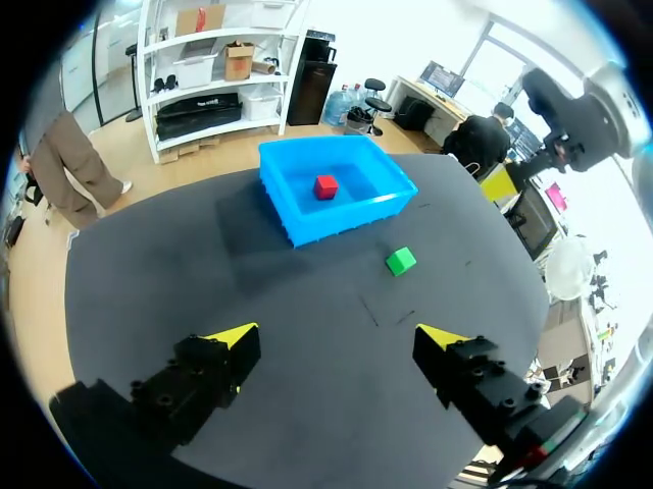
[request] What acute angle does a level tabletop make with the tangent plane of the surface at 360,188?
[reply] approximately 1 deg
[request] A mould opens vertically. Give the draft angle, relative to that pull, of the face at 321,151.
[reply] approximately 5 deg
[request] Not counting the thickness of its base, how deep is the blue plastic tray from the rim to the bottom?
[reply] approximately 6.8 centimetres
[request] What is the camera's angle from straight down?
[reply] approximately 35 deg
